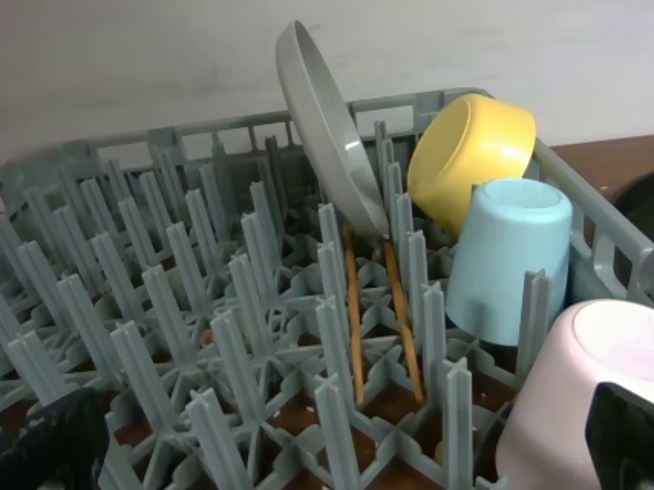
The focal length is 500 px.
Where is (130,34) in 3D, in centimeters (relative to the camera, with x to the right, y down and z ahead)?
(-21.7, -23.4, 55.7)

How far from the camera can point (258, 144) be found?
0.54 m

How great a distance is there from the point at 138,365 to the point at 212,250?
0.550ft

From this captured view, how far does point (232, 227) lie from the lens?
0.50 meters

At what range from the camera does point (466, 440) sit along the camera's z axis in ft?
0.71

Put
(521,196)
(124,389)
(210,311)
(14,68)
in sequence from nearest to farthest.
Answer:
(521,196)
(124,389)
(210,311)
(14,68)

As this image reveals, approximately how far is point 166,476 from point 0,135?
53.4 centimetres

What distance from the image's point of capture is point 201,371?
33.0 centimetres

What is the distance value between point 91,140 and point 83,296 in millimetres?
279

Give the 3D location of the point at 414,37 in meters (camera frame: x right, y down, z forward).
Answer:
(0.098, -0.232, 0.547)

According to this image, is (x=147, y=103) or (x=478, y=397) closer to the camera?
(x=478, y=397)

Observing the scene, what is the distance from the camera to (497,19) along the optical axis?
53.4cm

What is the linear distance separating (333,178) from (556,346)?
188mm

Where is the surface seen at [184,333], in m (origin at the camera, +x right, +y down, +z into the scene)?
(-0.093, 0.058, 0.332)

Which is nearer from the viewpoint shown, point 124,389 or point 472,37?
point 124,389

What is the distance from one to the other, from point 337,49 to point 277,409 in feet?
1.35

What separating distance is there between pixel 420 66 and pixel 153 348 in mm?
413

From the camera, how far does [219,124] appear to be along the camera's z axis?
20.62 inches

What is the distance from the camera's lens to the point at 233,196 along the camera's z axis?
20.61 inches

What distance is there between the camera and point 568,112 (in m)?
0.58

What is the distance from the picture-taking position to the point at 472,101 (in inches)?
14.87

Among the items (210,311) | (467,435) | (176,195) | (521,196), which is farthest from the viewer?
(176,195)

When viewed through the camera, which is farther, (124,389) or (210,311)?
(210,311)
